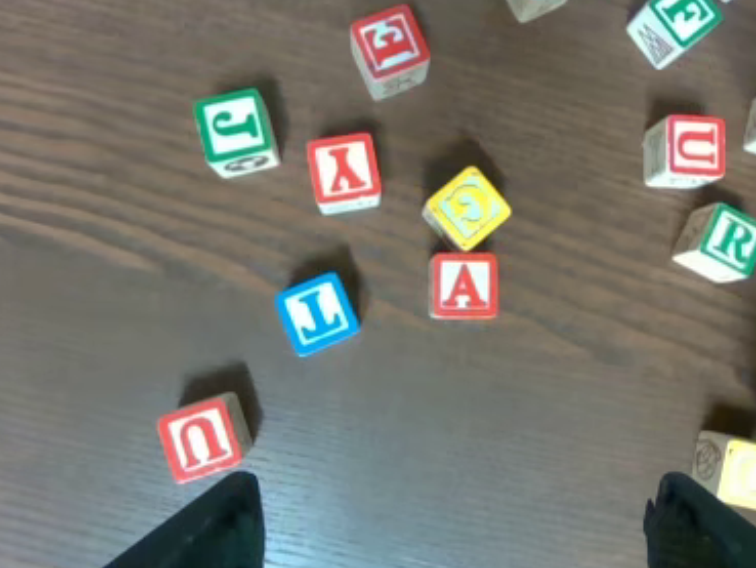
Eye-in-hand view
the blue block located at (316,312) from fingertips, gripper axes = 2.4 inches left, 3.0 inches down, 7.6 inches forward
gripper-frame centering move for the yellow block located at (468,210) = 0.3 inches right, 1.5 inches down
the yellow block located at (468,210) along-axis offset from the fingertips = 8.8 inches
